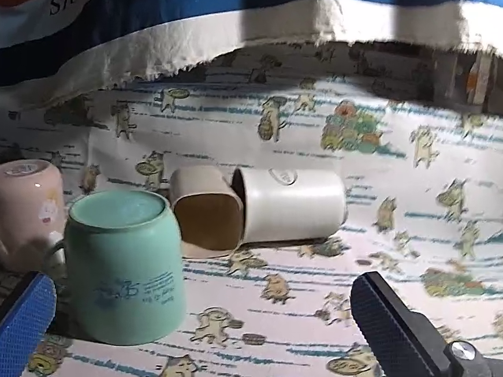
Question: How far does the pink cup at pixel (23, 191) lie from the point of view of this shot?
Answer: The pink cup at pixel (23, 191) sits about 27.9 cm away.

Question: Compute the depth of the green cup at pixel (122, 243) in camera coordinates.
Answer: It's about 20.6 cm away.

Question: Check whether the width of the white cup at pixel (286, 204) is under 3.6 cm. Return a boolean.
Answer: false

